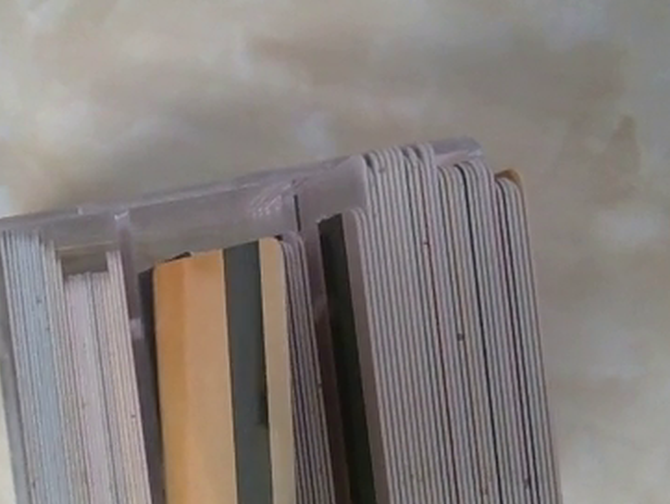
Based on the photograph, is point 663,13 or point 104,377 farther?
point 663,13

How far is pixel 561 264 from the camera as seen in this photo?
18.4 centimetres

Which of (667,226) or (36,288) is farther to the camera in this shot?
(667,226)

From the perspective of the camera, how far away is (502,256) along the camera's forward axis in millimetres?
105

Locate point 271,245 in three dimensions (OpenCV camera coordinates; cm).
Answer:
(-1.0, -0.1, 11.6)

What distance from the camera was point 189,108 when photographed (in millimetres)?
192

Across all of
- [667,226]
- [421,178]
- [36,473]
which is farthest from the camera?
[667,226]

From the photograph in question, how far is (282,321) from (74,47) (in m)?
0.121

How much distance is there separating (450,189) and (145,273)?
2.37 inches

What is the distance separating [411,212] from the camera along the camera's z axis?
10.5cm

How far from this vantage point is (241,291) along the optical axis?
119 millimetres

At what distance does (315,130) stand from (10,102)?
0.083m

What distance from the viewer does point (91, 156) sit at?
0.193 meters

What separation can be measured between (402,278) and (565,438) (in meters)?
0.100

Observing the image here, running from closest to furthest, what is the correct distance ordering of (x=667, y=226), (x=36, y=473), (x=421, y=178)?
(x=421, y=178) → (x=36, y=473) → (x=667, y=226)

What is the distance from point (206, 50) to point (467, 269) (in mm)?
116

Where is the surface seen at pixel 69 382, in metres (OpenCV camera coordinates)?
(-0.049, 0.024, 0.130)

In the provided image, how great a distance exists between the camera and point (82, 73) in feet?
0.637

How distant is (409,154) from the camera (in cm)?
10.7

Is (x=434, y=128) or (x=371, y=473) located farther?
(x=434, y=128)

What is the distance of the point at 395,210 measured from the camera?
10.6 cm

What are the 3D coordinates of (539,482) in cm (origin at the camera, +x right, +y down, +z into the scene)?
(3.0, 3.3, 10.5)
